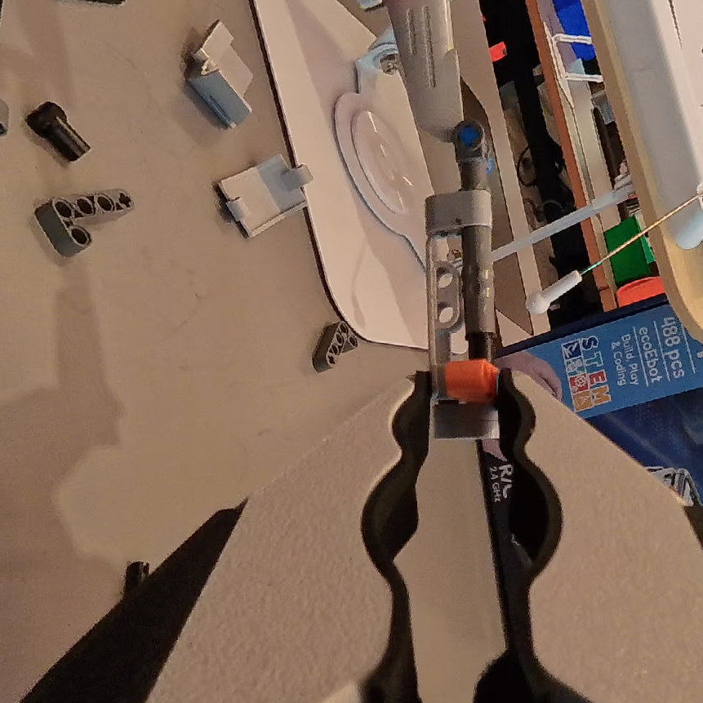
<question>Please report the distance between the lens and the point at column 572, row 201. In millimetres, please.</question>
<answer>1918 millimetres</answer>
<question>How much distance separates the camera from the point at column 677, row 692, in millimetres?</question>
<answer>59 millimetres</answer>
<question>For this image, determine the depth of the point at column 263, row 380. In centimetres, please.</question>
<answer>27.3 centimetres</answer>
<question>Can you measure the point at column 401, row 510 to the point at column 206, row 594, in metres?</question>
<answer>0.033 metres</answer>
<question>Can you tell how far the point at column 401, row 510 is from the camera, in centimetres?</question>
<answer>10.2 centimetres</answer>
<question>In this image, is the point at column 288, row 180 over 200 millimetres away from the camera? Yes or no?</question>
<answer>Yes</answer>
